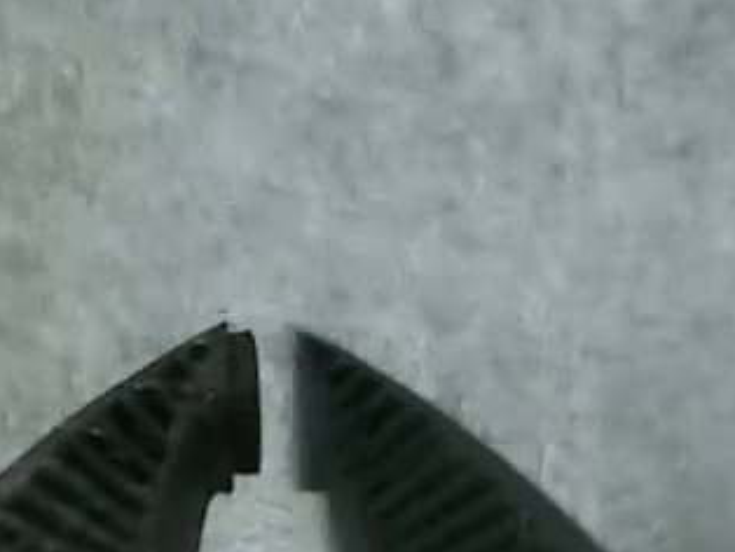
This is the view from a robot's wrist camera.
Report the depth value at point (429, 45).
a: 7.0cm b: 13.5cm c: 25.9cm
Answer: c
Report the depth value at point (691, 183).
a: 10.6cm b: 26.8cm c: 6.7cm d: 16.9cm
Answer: b
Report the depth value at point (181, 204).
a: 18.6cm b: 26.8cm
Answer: b
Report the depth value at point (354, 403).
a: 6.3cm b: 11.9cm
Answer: b
